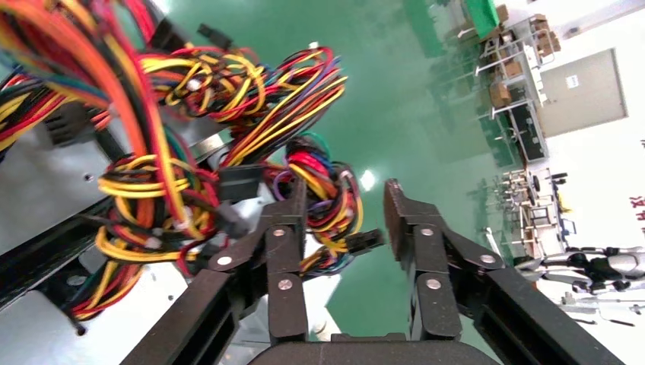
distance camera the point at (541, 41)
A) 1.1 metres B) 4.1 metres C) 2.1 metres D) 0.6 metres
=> B
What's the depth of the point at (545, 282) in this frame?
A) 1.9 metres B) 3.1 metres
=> B
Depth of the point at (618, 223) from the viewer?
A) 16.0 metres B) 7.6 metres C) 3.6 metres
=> C
